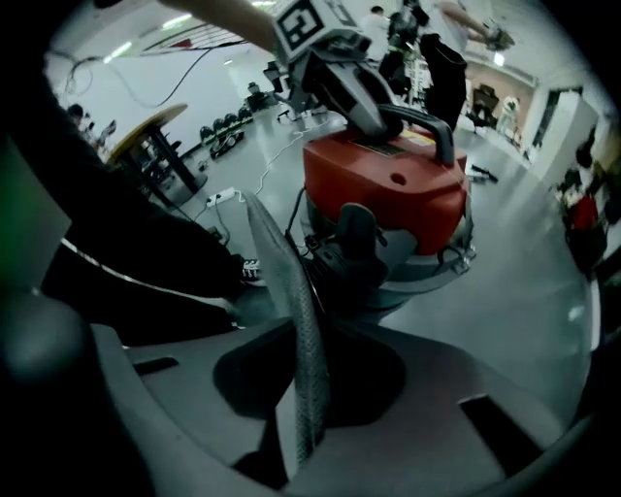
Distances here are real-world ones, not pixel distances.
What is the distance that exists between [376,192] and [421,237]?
0.069 m

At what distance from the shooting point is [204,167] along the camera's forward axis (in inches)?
61.55

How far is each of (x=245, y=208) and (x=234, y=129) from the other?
347.6 centimetres

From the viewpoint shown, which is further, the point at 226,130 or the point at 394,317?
the point at 226,130

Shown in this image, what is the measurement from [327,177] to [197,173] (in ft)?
7.118

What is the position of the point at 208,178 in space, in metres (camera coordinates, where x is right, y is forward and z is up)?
(-1.100, 1.308, 0.726)

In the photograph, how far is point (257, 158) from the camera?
1255 millimetres

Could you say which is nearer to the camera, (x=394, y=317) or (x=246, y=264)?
(x=394, y=317)

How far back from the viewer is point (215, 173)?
1323 millimetres

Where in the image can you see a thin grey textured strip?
(292, 300)

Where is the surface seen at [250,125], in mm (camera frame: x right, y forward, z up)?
(-1281, 2503, 2578)

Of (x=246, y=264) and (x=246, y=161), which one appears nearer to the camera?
(x=246, y=264)

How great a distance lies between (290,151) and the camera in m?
1.191

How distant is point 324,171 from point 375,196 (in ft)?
0.207

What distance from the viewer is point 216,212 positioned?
89.5cm

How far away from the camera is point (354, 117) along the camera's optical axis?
0.141 metres

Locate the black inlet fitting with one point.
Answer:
(355, 244)

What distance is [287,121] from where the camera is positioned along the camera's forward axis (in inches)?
77.84

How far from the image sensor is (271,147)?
1.375 meters
